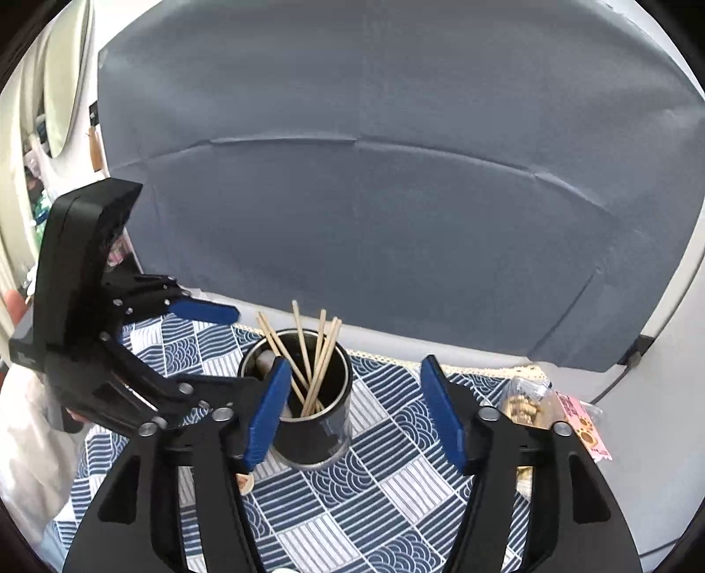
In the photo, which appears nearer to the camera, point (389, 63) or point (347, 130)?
point (389, 63)

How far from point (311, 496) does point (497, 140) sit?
463 mm

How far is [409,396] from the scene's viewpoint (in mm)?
378

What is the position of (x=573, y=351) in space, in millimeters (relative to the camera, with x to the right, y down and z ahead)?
(413, 108, 371)

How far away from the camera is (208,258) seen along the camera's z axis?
1.500 ft

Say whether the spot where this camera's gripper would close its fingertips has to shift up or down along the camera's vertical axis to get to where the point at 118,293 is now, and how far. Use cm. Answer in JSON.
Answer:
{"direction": "up", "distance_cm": 3.6}

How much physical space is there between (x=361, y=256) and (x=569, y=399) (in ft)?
1.267

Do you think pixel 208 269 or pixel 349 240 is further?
pixel 208 269

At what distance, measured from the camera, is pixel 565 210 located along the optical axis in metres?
0.243

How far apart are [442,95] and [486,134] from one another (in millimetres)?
62

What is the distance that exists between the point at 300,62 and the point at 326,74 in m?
0.036

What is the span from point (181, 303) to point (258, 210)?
225 millimetres

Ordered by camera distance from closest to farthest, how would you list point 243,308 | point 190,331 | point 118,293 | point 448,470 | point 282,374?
point 282,374 < point 118,293 < point 448,470 < point 190,331 < point 243,308

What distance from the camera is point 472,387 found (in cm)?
38.5

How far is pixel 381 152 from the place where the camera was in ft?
0.897

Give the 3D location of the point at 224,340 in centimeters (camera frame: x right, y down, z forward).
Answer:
(-22.5, 8.4, 44.1)

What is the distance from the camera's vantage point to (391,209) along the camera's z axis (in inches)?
12.43

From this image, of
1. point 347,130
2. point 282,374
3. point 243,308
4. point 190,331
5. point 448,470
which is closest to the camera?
point 282,374

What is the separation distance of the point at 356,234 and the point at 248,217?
166 mm

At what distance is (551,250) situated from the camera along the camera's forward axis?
0.282m

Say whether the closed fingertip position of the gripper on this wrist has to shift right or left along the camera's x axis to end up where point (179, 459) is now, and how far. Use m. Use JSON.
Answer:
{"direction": "left", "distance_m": 0.053}

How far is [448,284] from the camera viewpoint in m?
0.363

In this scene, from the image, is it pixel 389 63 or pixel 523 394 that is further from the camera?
pixel 523 394

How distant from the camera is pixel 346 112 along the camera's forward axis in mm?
252

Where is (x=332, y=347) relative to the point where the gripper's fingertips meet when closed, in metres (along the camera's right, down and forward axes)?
(-0.020, 0.015, 0.123)

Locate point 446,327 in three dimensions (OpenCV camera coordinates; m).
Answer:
(0.152, 0.055, 0.417)

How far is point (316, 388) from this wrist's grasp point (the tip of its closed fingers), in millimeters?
150
